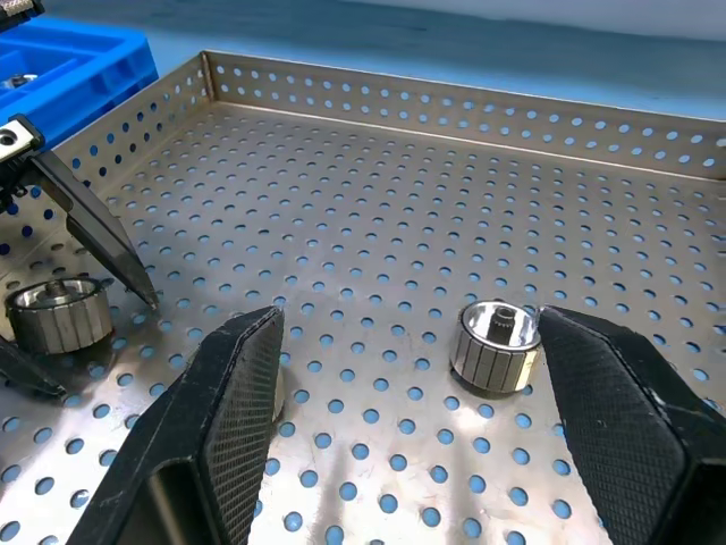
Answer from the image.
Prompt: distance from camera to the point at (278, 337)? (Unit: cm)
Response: 10.0 centimetres

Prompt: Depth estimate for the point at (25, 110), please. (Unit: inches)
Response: 9.6 inches

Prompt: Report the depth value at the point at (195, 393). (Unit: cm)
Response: 6.6 centimetres

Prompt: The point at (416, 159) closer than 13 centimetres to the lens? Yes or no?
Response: no

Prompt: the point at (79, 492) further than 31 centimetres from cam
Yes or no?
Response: no

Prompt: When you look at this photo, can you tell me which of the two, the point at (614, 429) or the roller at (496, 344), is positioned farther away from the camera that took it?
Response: the roller at (496, 344)

